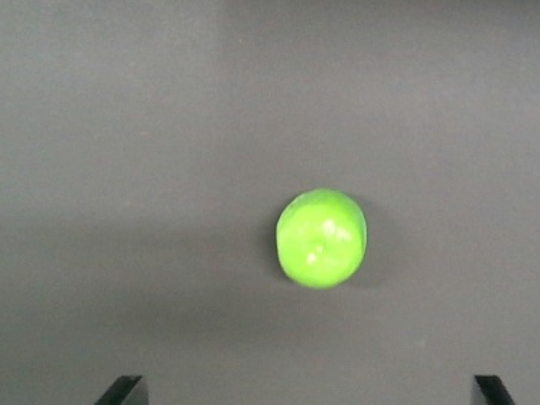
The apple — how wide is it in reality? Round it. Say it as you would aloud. Seven centimetres.
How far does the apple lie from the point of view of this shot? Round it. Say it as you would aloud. Forty-two centimetres.
